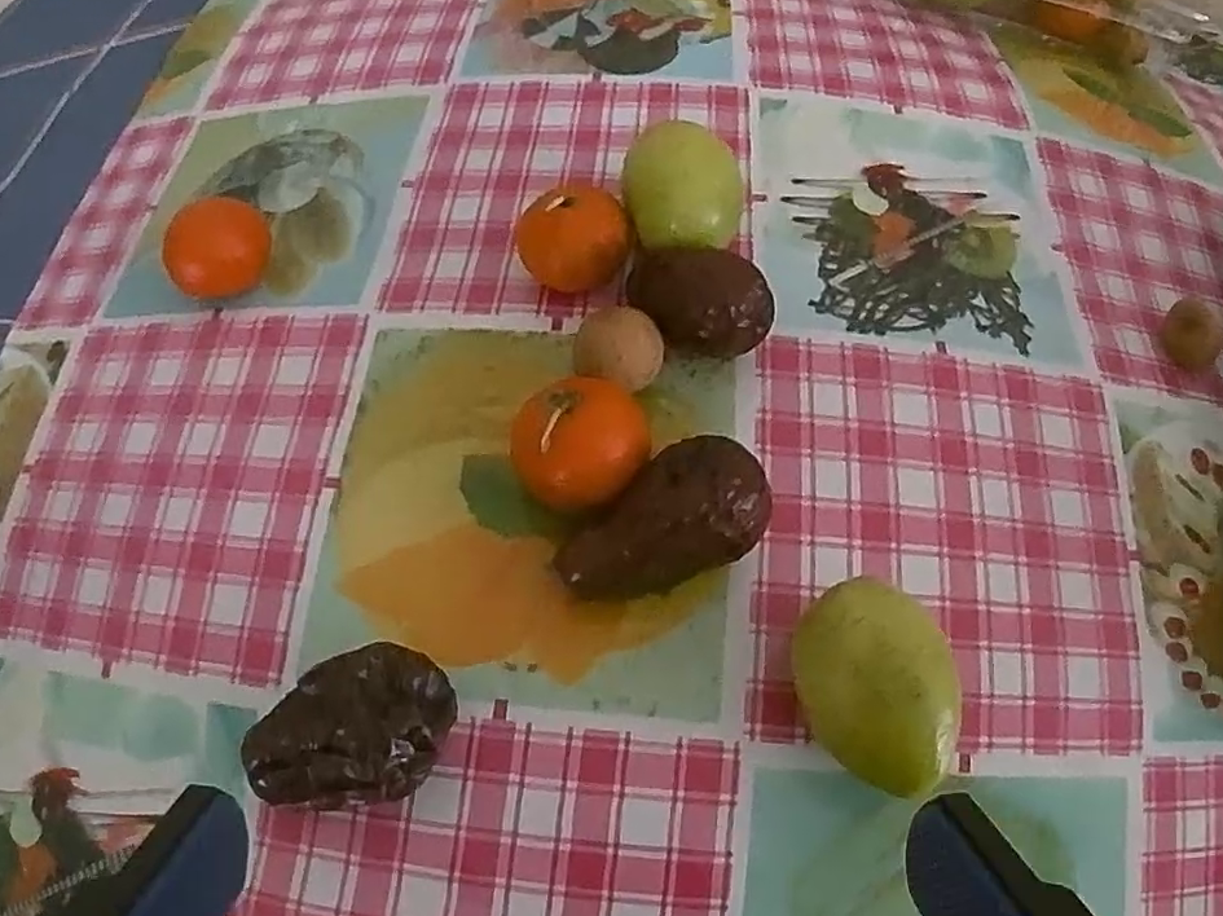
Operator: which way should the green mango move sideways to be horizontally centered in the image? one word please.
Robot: left
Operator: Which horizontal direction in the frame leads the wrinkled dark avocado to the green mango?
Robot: right
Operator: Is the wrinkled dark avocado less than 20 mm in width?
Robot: no
